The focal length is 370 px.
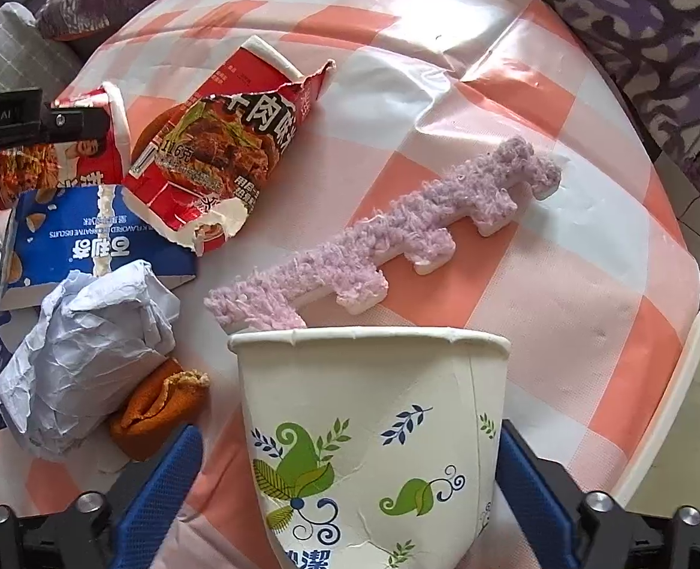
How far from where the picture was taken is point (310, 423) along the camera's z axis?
0.272 ft

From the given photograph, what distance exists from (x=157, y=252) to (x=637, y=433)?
0.21m

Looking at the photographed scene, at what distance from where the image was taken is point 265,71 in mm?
140

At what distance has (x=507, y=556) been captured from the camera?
0.09 metres

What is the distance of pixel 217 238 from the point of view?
14.3 centimetres

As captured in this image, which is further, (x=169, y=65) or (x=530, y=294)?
(x=169, y=65)

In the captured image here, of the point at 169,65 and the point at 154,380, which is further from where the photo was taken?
the point at 169,65

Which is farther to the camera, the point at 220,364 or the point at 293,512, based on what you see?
the point at 220,364

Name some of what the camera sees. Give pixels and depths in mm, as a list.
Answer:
- purple fuzzy strip (395, 241): 126 mm
- white paper cup (371, 463): 80 mm
- blue biscuit box (77, 241): 132 mm

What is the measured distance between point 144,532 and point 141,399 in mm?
71

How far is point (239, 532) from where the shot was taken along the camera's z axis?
11.6 centimetres

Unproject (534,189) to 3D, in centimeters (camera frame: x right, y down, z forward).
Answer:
(6.9, -3.8, 12.5)

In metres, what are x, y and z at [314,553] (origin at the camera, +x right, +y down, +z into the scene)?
(-0.009, 0.067, 0.075)

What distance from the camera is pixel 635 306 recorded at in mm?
110

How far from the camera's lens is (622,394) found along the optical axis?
100mm

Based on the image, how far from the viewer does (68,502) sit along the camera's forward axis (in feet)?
0.45

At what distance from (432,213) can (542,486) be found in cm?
9.4

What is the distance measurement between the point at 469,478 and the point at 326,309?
0.252ft
